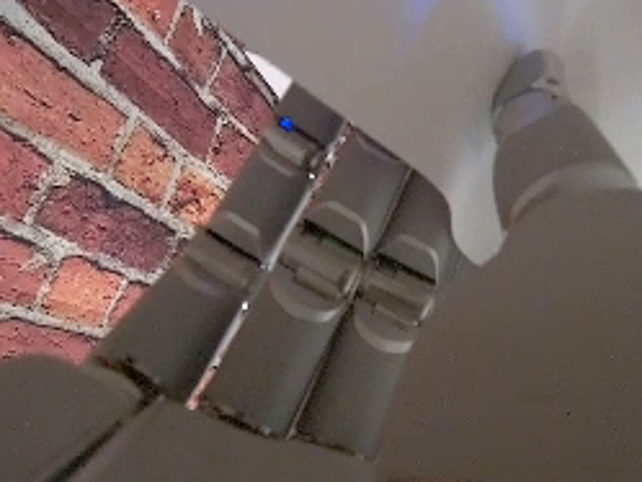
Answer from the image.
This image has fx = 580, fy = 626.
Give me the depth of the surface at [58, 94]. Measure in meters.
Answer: 0.549 metres.
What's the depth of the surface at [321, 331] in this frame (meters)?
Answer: 0.106 metres.
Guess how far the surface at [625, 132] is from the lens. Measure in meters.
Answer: 0.136 metres.
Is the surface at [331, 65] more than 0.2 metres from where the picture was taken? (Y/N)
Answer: N.
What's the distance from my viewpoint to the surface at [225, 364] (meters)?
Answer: 0.099 metres.
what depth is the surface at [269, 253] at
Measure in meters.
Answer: 0.110 metres.
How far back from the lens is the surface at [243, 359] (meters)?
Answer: 0.100 metres.
